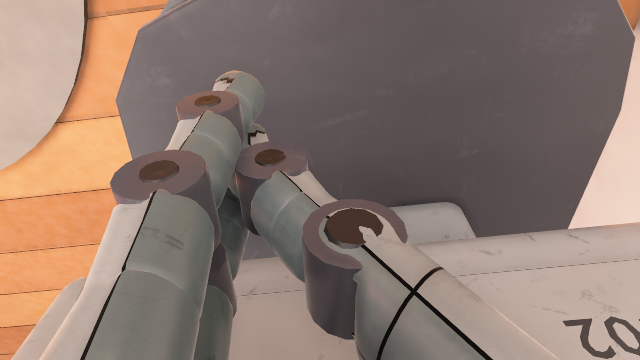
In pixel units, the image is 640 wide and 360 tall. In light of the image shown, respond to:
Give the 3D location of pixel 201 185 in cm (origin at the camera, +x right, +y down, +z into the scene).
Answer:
(-2.2, 0.1, 7.6)

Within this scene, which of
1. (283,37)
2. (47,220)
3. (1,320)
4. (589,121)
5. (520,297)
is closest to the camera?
(520,297)

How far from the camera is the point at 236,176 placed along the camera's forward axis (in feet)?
0.325

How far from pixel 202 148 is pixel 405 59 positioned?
173 millimetres

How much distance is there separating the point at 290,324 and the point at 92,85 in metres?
1.228

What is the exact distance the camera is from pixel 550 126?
265 mm

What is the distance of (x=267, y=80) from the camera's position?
9.33 inches

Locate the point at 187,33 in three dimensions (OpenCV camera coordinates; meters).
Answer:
(-0.070, -0.078, 0.217)

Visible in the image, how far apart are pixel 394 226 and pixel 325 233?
13mm

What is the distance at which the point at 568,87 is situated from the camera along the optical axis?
0.807 ft

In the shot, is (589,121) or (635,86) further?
(635,86)

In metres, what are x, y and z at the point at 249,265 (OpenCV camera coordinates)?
(-0.035, 0.042, 0.201)

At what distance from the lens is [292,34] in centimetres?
21.9

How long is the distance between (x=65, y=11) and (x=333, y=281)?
1.195 m

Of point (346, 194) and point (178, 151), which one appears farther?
point (346, 194)

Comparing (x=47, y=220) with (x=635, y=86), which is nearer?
(x=635, y=86)

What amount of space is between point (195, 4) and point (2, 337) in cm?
271.1

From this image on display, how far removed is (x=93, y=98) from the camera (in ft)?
3.915

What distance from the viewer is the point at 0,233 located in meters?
1.593

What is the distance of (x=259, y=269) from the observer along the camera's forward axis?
197 mm

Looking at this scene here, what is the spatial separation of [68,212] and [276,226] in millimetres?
1713

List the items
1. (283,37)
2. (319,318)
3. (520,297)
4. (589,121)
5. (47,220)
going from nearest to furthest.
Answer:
(319,318) < (520,297) < (283,37) < (589,121) < (47,220)

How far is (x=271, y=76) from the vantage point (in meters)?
0.235
